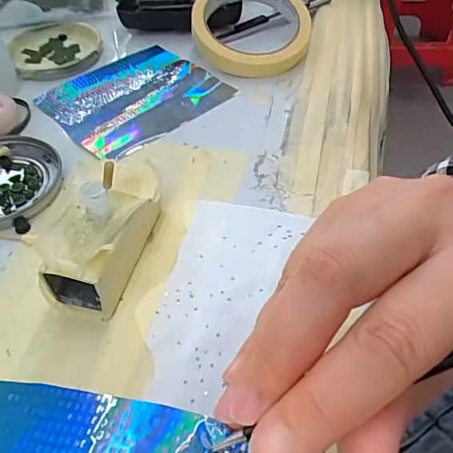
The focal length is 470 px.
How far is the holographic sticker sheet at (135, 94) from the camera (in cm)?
36.4
